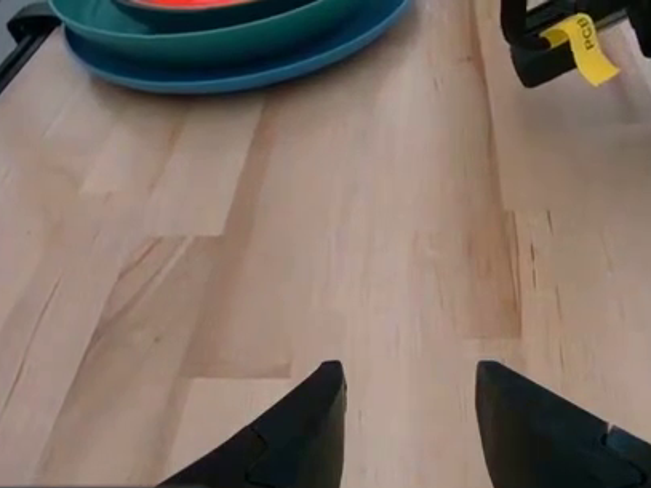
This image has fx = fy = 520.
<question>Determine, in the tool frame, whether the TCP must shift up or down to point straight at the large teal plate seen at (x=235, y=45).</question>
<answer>up</answer>
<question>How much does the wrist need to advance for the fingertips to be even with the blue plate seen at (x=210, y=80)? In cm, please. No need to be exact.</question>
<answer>24</answer>
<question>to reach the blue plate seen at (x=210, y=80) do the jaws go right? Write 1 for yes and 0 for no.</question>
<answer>0</answer>
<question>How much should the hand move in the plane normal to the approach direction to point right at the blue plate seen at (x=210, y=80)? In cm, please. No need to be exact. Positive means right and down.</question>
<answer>[-11, -6]</answer>
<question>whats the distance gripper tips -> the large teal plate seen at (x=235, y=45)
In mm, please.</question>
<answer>275</answer>
